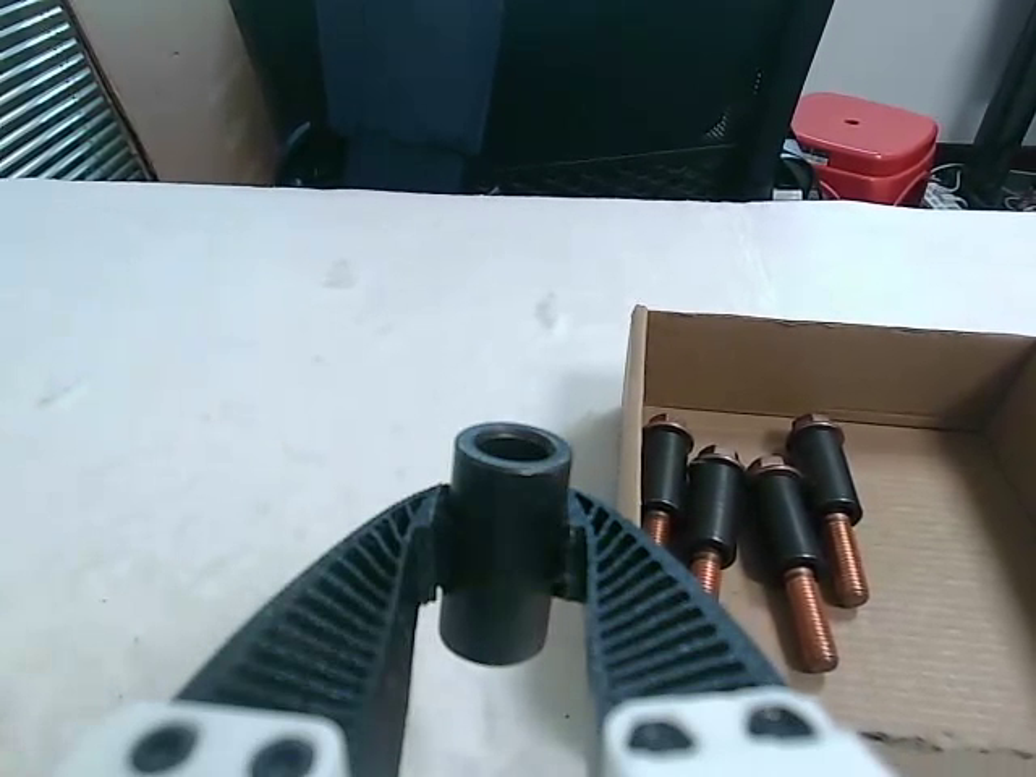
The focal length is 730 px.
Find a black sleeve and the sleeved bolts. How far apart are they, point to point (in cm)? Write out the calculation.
Black sleeve: pixel (507, 476), depth ≈ 11.9 cm
Sleeved bolts: pixel (713, 509), depth ≈ 24.1 cm
Offset in the image plane ≈ 6.8 cm
Depth offset = 24.1 − 11.9 = 12.2 cm
Distance = √(offset in the image plane² + depth offset²) = √(6.8² + 12.2²) = 14.0 cm
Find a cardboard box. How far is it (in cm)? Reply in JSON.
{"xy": [908, 368], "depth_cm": 27.3}
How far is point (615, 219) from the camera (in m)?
0.423
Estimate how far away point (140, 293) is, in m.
0.372
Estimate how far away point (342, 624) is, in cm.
9.6
